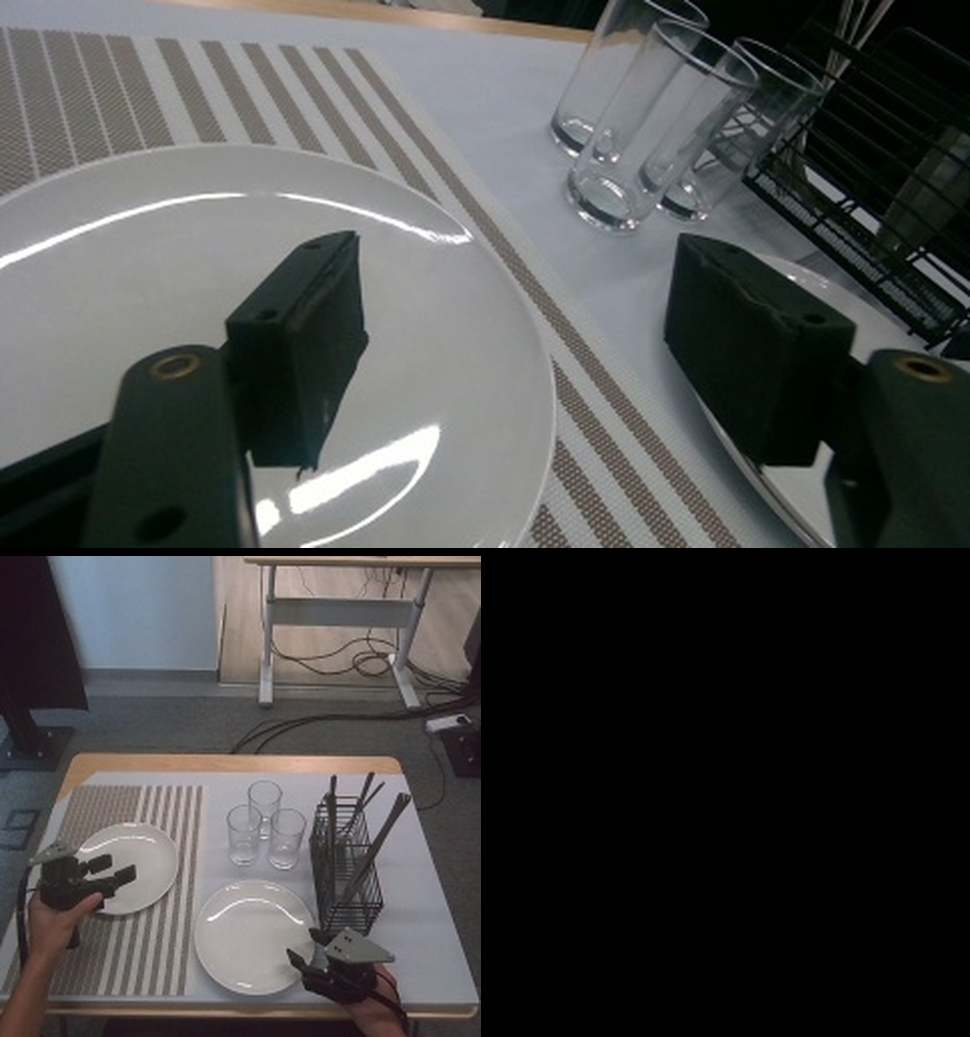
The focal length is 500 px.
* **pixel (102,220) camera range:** 18.2 centimeters
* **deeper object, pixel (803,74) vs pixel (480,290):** pixel (803,74)
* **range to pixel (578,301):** 25.6 centimeters
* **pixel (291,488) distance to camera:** 15.1 centimeters
